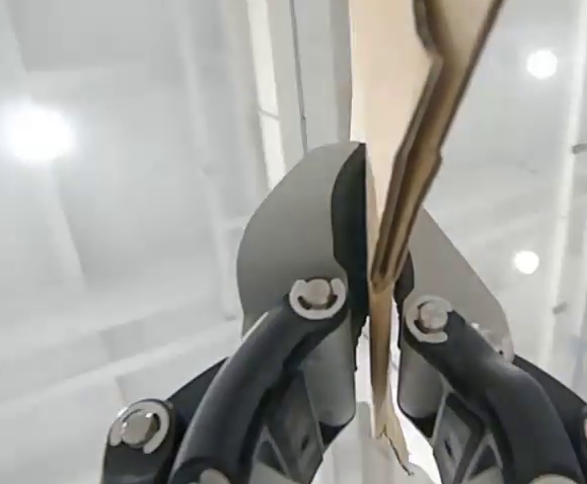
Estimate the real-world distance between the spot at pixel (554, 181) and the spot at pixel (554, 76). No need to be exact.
90cm

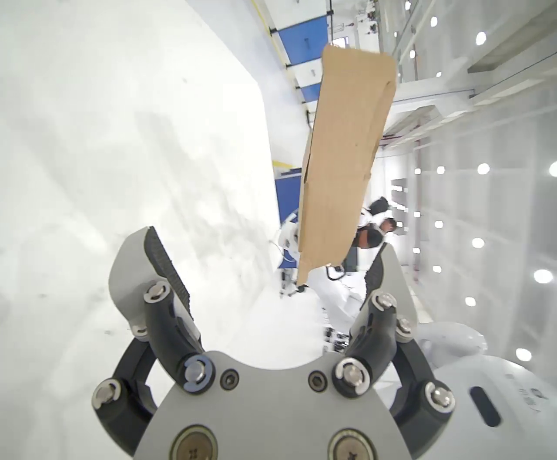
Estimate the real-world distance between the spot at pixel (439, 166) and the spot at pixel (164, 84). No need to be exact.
801cm

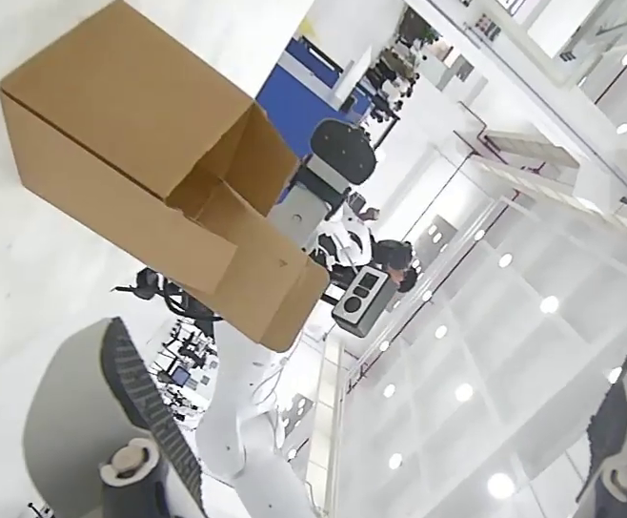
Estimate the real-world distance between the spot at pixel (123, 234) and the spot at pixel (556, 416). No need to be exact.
612cm

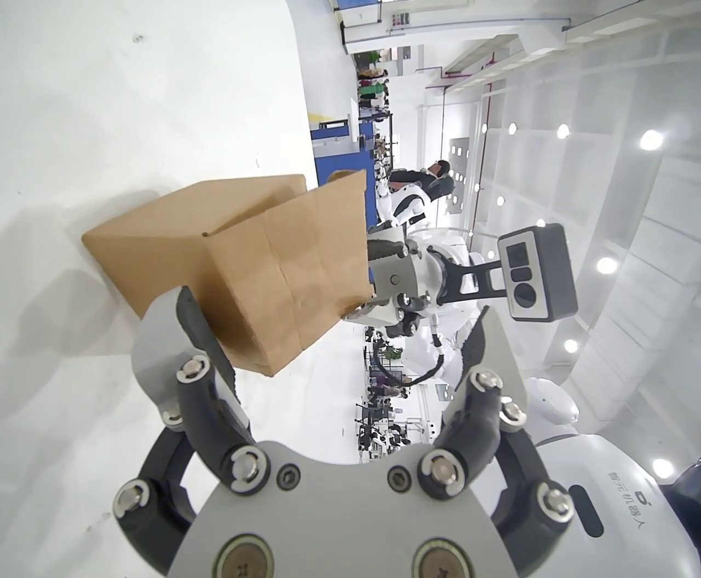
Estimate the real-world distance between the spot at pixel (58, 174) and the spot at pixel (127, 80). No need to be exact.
8cm

